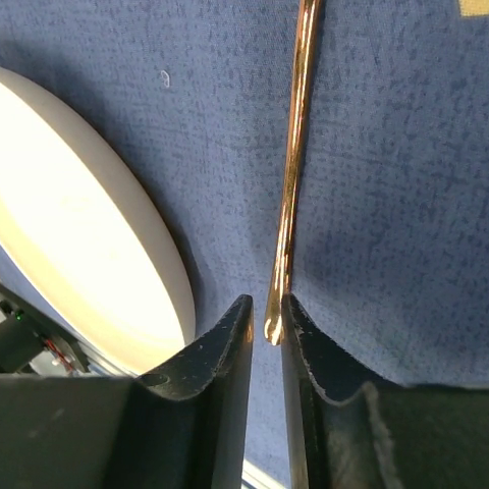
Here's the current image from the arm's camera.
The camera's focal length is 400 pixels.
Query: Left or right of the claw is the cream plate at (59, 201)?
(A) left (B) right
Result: A
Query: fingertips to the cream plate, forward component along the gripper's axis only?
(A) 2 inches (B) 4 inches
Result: B
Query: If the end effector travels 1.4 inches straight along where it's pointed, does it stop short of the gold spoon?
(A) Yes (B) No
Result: B
